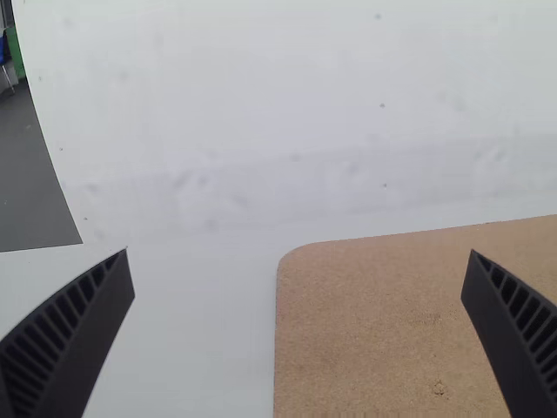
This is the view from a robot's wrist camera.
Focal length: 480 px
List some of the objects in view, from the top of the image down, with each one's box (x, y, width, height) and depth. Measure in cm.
1. white panel: [14, 0, 543, 242], 73.1 cm
2. brown board: [274, 216, 283, 200], 37.7 cm

